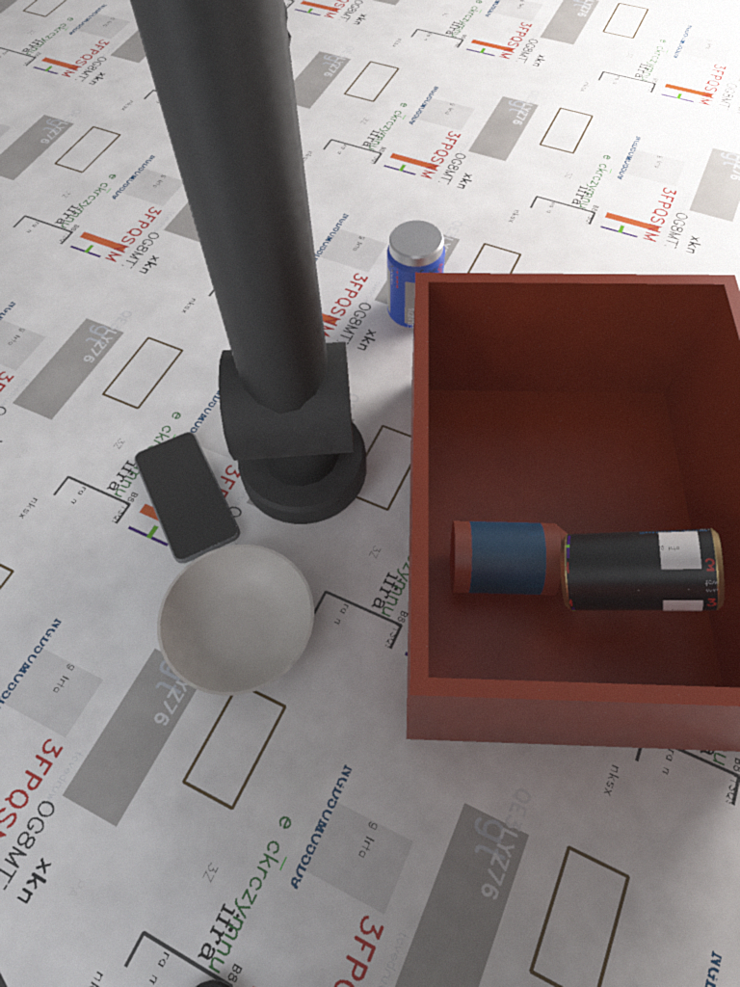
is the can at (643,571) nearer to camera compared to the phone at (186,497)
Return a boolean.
True
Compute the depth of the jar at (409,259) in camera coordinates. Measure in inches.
30.2
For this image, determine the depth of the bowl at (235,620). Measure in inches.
26.9
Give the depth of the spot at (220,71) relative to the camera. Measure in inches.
14.4
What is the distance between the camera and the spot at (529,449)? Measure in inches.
30.3
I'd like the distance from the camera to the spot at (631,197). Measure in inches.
38.0
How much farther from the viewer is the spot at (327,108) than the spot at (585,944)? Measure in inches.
21.0
